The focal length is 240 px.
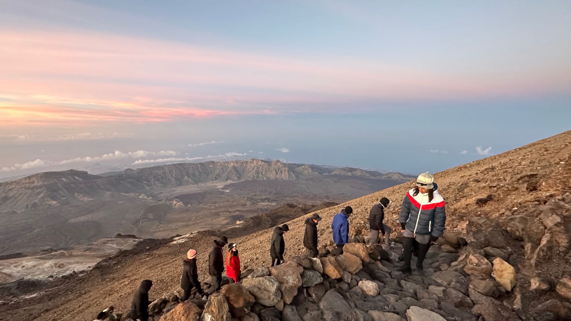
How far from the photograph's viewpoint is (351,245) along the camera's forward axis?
647 cm

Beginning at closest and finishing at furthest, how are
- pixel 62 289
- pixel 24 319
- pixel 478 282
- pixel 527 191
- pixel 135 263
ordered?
pixel 478 282 → pixel 527 191 → pixel 24 319 → pixel 62 289 → pixel 135 263

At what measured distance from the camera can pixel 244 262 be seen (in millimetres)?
14648

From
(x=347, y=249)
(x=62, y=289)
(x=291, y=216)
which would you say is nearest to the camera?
(x=347, y=249)

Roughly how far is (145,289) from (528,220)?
10.3m

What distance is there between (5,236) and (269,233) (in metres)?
88.0

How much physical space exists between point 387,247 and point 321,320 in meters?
4.04

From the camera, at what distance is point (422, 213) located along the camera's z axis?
17.9ft

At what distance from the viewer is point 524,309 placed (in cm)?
445

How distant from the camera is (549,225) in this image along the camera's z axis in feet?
18.7

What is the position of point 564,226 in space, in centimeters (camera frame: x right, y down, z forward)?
(646, 152, 552)

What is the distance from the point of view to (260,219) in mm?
38406

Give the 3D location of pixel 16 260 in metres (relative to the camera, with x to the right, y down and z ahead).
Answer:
(-28.97, 10.79, 25.64)

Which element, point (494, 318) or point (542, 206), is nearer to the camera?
point (494, 318)

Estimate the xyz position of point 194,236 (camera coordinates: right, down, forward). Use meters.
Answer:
(-10.46, 8.81, 27.38)

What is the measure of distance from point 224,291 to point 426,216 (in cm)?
459

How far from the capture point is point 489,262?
5469mm

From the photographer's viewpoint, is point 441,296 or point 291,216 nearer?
point 441,296

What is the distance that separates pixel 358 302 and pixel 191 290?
5110mm

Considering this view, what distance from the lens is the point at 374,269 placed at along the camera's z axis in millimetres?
6148

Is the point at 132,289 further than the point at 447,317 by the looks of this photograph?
Yes

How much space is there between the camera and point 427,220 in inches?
214

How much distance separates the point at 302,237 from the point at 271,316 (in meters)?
11.5
